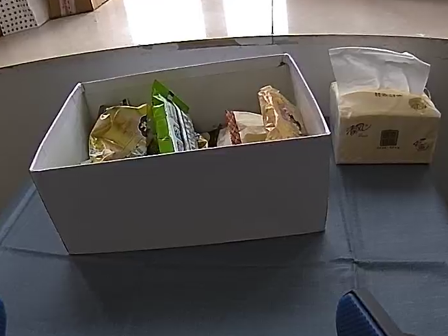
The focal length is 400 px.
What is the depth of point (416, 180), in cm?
42.7
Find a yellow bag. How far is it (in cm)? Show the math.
Pixel: (119, 130)
Opposite edges: (90, 133), (142, 133)
Apparent size = 142 - 90 = 52 px
Actual size ≈ 5.9 cm
Depth = focal length × actual size / apparent size = 400 × 5.9 / 52 = 45.4 cm
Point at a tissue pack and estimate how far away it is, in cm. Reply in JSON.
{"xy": [383, 120], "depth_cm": 42.4}
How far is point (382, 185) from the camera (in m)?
0.434
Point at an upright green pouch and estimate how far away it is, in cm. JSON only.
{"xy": [168, 117], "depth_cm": 44.1}
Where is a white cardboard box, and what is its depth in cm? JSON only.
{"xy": [194, 198], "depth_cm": 38.1}
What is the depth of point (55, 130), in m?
0.449
